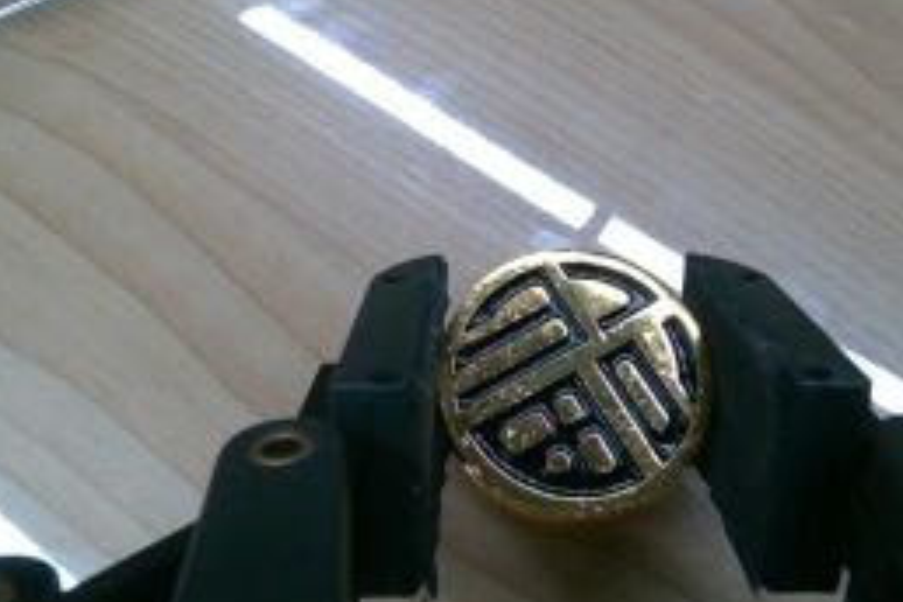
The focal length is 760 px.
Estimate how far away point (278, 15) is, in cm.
14.9
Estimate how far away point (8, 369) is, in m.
0.120
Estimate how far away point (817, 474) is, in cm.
7.0
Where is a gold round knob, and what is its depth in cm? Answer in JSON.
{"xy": [575, 358], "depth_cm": 8.0}
